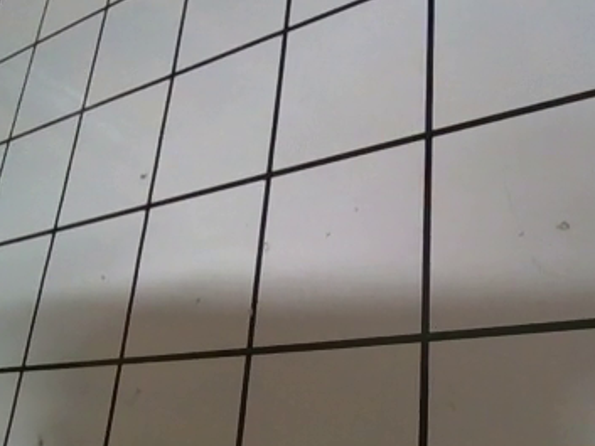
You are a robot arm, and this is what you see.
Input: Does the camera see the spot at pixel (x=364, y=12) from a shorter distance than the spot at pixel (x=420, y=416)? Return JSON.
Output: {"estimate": false}
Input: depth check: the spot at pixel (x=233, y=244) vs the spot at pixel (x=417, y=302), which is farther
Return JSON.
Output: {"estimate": "spot at pixel (x=233, y=244)"}
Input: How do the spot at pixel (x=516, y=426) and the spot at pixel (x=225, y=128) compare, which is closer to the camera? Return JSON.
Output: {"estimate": "spot at pixel (x=516, y=426)"}
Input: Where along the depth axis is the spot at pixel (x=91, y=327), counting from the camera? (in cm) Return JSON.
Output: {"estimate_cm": 42.7}
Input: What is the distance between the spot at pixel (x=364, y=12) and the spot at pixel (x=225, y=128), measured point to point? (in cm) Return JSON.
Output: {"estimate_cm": 11.0}
